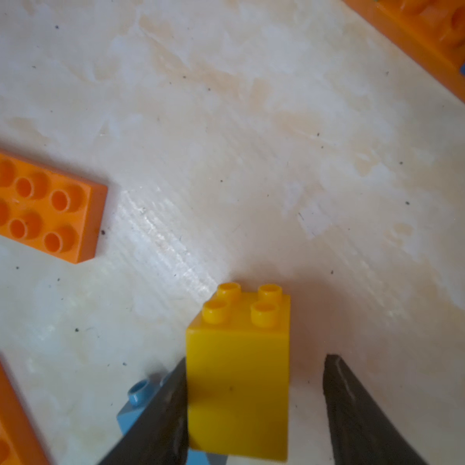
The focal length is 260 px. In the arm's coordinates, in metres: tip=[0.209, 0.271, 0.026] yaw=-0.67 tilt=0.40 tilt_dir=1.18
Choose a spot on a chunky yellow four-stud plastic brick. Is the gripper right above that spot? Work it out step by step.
Chunky yellow four-stud plastic brick: at (238, 374)
Where the gripper would land: (259, 372)
Offset right in the picture ≈ -0.004 m
Offset up in the picture ≈ 0.010 m
Picture right, in the arm's axes = (cos(yaw), sin(yaw)) = (cos(-0.67), sin(-0.67)) = (0.784, -0.621)
Picture up, in the arm's axes = (-sin(yaw), cos(yaw)) = (0.621, 0.784)
Move = offset right * picture right + offset up * picture up = -0.004 * (0.784, -0.621) + 0.010 * (0.621, 0.784) = (0.003, 0.010) m
Target = tip + move = (0.209, 0.271) + (0.003, 0.010) = (0.212, 0.281) m
Length of the move = sqrt(0.003^2 + 0.010^2) = 0.010 m
Lined up (within 0.02 m)? 0.010 < 0.02, so yes
